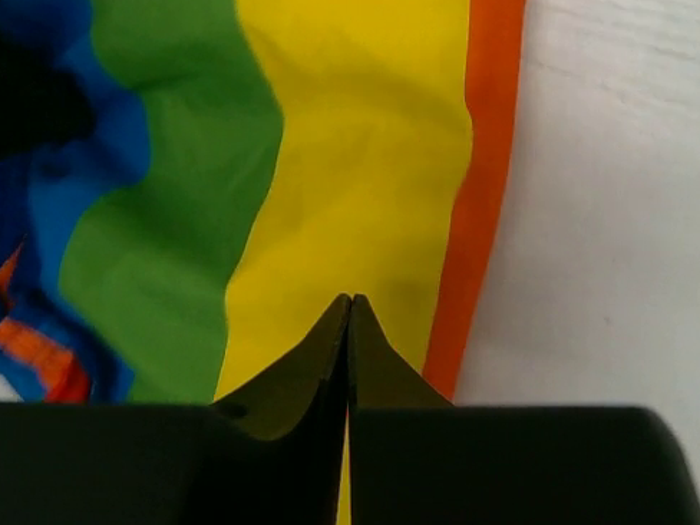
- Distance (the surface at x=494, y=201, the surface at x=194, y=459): 17.3 cm
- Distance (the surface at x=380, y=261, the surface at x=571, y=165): 7.7 cm
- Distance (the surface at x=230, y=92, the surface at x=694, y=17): 15.4 cm
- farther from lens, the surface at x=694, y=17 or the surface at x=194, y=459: the surface at x=694, y=17
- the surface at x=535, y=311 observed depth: 22.1 cm
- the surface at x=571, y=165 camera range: 19.6 cm
